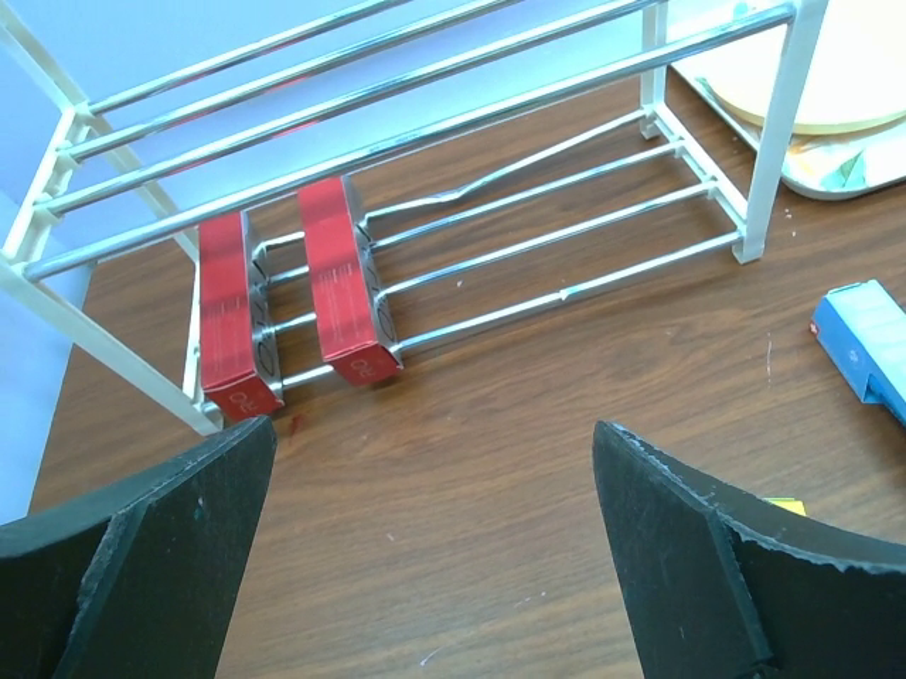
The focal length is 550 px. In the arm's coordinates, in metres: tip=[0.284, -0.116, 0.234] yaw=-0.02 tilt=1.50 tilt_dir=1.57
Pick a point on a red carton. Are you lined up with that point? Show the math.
Red carton: at (241, 367)
Going straight down, the gripper lands at: (536, 609)
Error right in the image ≈ -0.178 m
Error up in the image ≈ 0.145 m
Image right, in the arm's axes = (cos(yaw), sin(yaw)) = (cos(-0.02), sin(-0.02)) = (1.000, -0.020)
Image up, in the arm's axes = (-sin(yaw), cos(yaw)) = (0.020, 1.000)
Move = error right × image right + error up × image up = -0.178 × (1.000, -0.020) + 0.145 × (0.020, 1.000) = (-0.175, 0.149) m
New position = tip + move = (0.284, -0.116) + (-0.175, 0.149) = (0.109, 0.033) m
Distance to move = √((-0.175)² + 0.149²) = 0.230 m
Lined up (within 0.02 m)? 0.230 ≥ 0.02, so no
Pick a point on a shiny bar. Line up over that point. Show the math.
Shiny bar: at (272, 43)
Going straight down, the gripper lands at: (536, 609)
Error right in the image ≈ -0.130 m
Error up in the image ≈ 0.332 m
Image right, in the arm's axes = (cos(yaw), sin(yaw)) = (cos(-0.02), sin(-0.02)) = (1.000, -0.020)
Image up, in the arm's axes = (-sin(yaw), cos(yaw)) = (0.020, 1.000)
Move = error right × image right + error up × image up = -0.130 × (1.000, -0.020) + 0.332 × (0.020, 1.000) = (-0.123, 0.335) m
New position = tip + move = (0.284, -0.116) + (-0.123, 0.335) = (0.161, 0.219) m
Distance to move = √((-0.123)² + 0.335²) = 0.357 m
Lined up before the move (within 0.02 m)? 0.357 ≥ 0.02, so no
